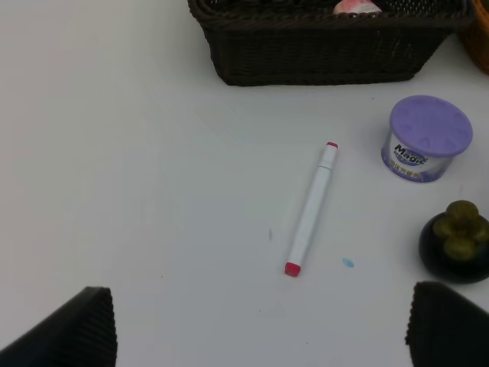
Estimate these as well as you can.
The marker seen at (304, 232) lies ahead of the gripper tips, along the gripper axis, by 36.2 cm.
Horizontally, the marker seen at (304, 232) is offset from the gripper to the right.
